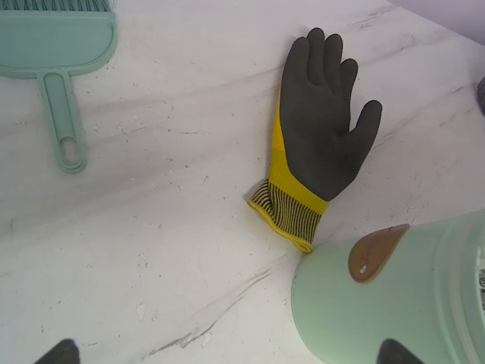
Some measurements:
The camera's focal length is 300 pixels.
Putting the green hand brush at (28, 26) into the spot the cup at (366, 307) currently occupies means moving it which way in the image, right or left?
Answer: right
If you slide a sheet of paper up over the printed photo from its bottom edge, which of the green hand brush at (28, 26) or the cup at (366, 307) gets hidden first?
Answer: the cup
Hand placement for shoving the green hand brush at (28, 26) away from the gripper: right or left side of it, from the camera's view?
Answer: right
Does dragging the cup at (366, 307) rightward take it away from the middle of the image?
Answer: yes
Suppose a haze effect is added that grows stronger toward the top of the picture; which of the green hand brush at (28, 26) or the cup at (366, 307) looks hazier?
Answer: the green hand brush
